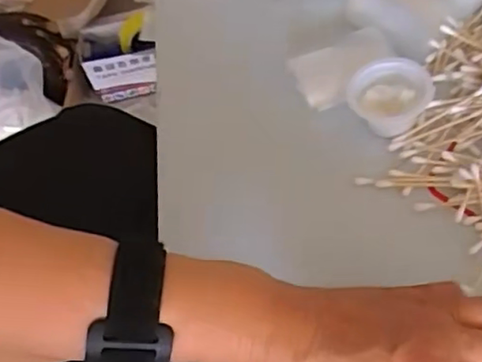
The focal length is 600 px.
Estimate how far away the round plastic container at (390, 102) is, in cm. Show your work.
Edges: (363, 119), (418, 64)
Physical size: about 5.3 cm
Size in pixels = sqrt((418 - 363)^2 + (119 - 64)^2) = 78 px
Distance = focal length * physical size / size in pixels = 600 * 5.3 / 78 = 40.8 cm
